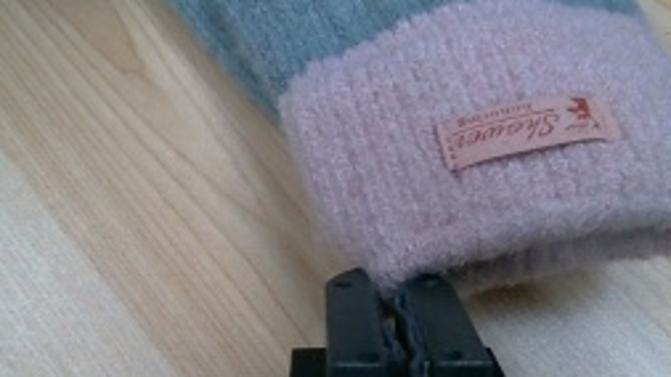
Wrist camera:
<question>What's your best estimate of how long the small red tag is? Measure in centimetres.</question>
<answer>3.1 cm</answer>
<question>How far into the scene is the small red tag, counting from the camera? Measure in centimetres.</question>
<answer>10.5 cm</answer>
